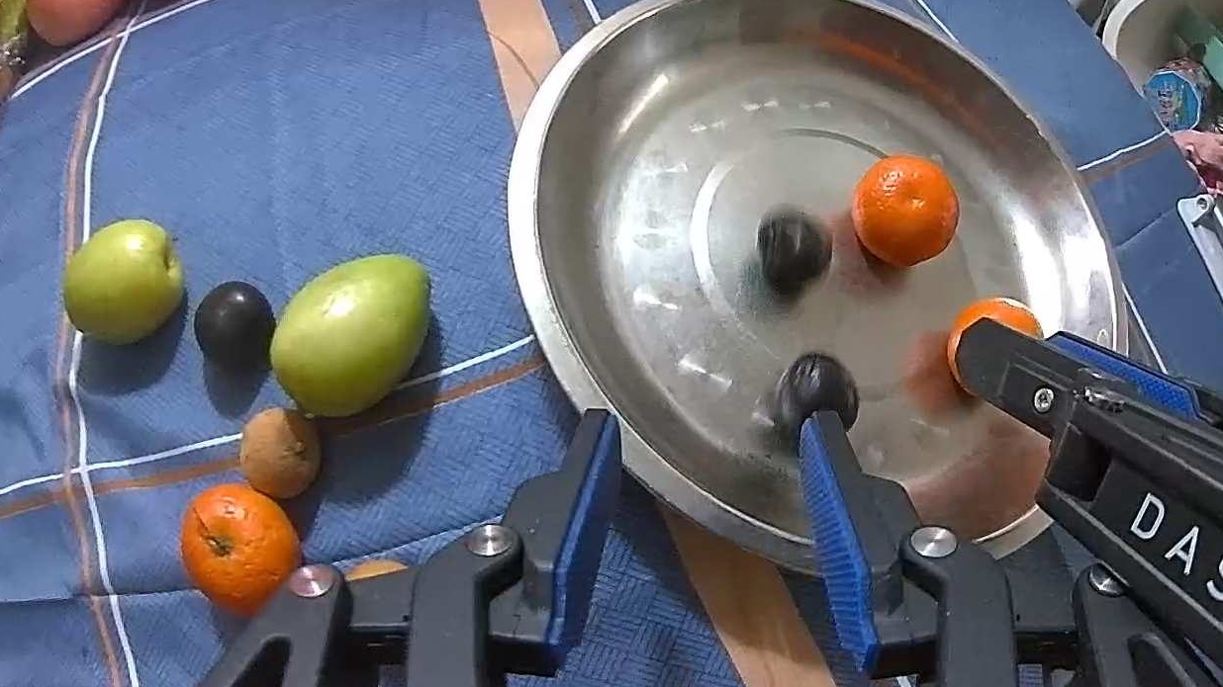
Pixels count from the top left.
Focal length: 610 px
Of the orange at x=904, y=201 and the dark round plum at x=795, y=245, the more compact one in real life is the dark round plum.
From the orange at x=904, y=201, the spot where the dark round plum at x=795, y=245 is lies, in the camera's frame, 0.039 metres left, 0.015 metres down and 0.003 metres back.
